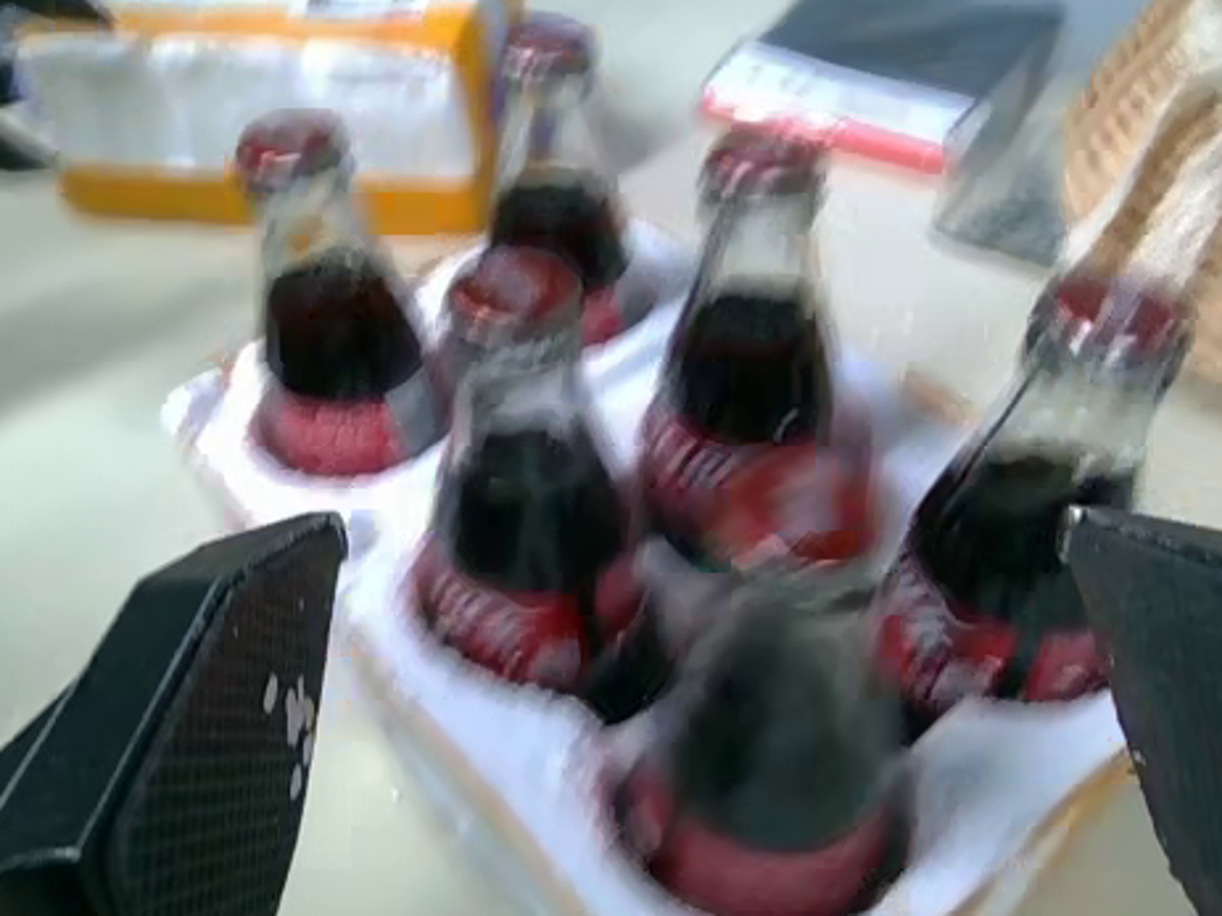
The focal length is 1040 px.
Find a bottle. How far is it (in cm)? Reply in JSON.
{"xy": [354, 402], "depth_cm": 28.9}
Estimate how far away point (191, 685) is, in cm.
6.6
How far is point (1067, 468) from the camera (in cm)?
20.7
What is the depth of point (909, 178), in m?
0.570
